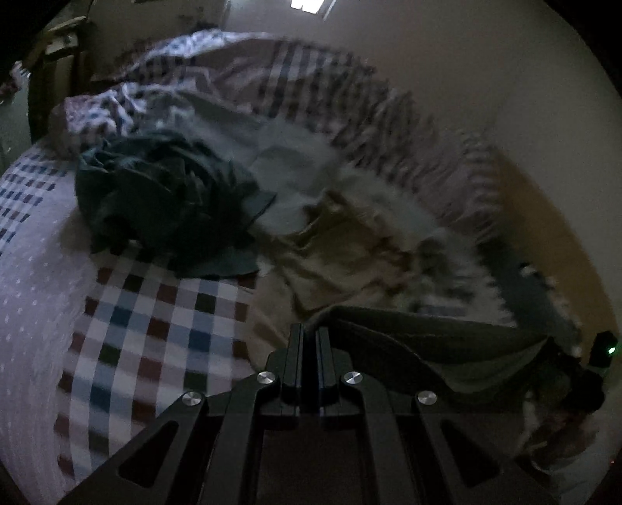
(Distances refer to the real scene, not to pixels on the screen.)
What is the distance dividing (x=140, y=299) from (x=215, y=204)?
155 millimetres

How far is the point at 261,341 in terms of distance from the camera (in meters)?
0.26

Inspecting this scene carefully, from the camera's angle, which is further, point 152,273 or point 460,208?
point 460,208

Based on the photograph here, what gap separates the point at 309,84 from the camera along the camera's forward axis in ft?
1.68

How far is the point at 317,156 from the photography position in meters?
0.43

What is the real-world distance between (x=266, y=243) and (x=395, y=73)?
111.3 cm

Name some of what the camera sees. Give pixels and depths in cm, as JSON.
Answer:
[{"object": "bunched checked quilt", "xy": [311, 85], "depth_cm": 51.6}]

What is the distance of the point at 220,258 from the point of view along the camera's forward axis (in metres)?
0.31

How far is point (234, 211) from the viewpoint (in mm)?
319

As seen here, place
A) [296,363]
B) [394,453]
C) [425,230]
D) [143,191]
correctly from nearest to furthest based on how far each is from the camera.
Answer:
[394,453]
[296,363]
[143,191]
[425,230]

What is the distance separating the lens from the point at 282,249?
1.053 ft

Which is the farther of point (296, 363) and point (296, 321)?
point (296, 321)

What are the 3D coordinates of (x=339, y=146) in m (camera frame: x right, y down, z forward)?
(0.091, -0.328, 0.572)

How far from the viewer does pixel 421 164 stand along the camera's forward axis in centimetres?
69.3

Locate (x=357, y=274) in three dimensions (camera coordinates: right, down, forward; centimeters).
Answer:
(7.5, 0.7, 34.3)

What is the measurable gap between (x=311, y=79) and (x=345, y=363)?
2.312 feet

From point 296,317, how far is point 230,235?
146 millimetres

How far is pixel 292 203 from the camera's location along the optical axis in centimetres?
38.4
